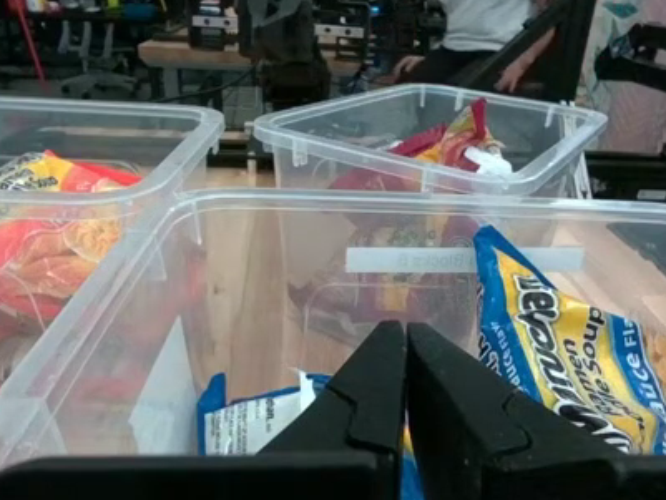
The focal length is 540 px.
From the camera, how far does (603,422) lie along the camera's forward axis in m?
0.20

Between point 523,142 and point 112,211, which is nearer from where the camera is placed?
point 112,211

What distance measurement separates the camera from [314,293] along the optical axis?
0.27m

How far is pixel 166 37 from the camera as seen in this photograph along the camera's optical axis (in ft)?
7.33

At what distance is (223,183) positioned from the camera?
0.69 m

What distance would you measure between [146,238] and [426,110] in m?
0.37

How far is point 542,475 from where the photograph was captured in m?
0.05

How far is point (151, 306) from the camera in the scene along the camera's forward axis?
21.3 centimetres

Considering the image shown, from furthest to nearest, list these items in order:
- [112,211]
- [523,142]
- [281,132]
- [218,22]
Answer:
[218,22]
[523,142]
[281,132]
[112,211]

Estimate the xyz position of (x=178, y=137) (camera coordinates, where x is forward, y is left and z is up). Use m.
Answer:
(0.395, 0.112, 0.082)

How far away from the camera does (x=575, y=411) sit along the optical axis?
198 mm

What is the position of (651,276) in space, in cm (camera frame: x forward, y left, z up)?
(26.3, -16.1, -1.3)

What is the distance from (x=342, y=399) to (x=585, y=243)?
0.748 feet

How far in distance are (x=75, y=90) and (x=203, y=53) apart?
294.6 cm

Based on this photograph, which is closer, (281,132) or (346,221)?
(346,221)

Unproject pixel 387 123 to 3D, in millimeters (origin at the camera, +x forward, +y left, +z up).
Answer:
(498, -51, 117)

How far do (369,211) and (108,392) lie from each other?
0.13m

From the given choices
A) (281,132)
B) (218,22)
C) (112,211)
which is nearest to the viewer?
(112,211)

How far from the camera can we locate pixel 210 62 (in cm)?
208.9

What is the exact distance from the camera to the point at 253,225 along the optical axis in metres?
0.25

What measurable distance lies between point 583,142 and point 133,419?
32.9 cm

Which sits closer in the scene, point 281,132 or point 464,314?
point 464,314

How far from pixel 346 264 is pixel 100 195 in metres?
0.11
